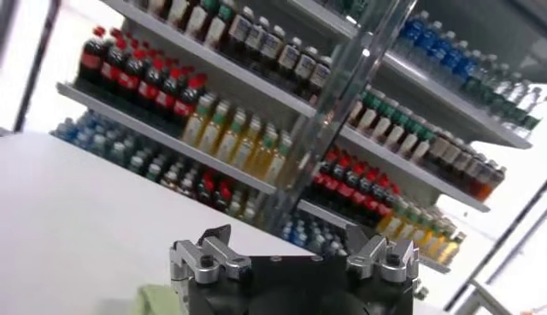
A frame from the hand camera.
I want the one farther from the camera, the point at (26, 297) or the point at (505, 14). point at (505, 14)
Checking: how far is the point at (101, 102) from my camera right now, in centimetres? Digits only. 102.4
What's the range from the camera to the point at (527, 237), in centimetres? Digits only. 208.8
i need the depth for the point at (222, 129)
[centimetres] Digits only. 113.5
